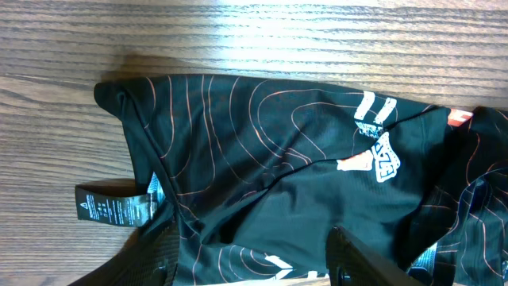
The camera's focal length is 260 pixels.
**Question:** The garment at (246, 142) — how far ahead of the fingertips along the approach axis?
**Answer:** 7.8 cm.

